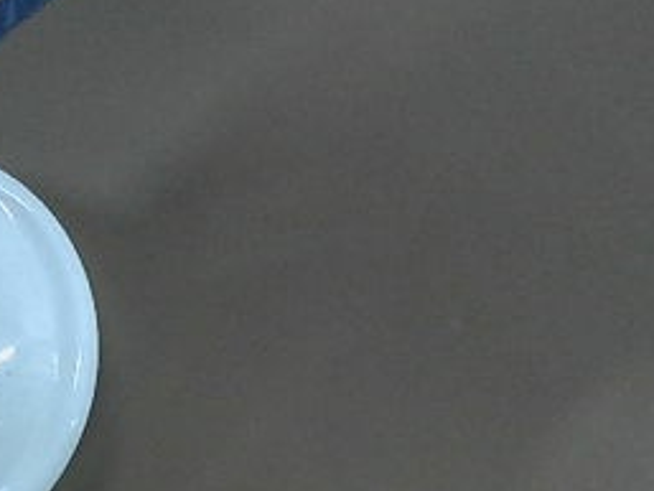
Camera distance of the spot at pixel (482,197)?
Approx. 28.6 centimeters
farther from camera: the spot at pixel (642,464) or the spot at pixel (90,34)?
The spot at pixel (90,34)
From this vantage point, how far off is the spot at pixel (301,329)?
Approx. 28.9 centimeters
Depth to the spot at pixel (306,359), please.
Approx. 28.7 centimeters
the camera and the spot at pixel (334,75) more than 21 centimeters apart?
Yes
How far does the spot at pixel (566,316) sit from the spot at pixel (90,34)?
Approx. 14.3 centimeters
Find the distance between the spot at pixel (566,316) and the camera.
Approx. 27.6 centimeters
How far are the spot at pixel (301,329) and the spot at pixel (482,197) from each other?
Approx. 5.4 centimeters
